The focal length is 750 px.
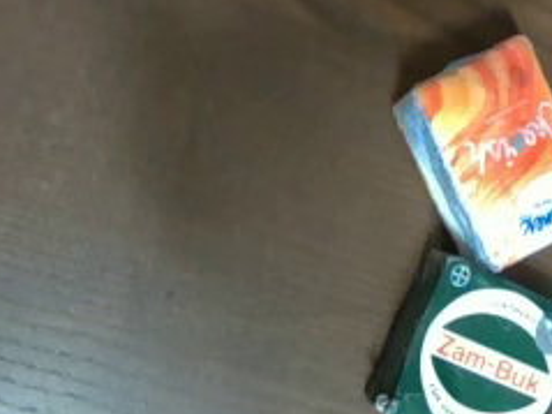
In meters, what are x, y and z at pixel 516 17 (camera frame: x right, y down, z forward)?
(0.097, -0.076, 0.296)

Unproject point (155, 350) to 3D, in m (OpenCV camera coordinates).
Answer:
(-0.041, 0.051, 0.272)

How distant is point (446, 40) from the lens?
291 millimetres

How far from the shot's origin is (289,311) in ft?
0.914

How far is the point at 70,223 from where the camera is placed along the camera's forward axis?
27.0cm

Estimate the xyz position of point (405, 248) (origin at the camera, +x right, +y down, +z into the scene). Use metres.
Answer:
(0.051, 0.016, 0.286)

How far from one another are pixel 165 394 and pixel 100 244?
0.189ft

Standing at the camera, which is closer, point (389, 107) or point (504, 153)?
point (504, 153)

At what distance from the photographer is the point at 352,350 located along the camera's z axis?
0.281m

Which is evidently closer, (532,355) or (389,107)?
(532,355)

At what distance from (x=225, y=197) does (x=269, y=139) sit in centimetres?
2.7

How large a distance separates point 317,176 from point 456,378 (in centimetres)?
9.0

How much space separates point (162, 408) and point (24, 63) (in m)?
0.128

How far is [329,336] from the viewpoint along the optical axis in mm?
280

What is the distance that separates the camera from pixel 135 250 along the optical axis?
0.272m

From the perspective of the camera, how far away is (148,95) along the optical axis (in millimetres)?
275

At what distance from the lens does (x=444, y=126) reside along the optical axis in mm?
260

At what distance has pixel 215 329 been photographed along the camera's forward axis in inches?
10.82

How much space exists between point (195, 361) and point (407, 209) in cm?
9.7

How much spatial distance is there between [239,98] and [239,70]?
0.033 feet
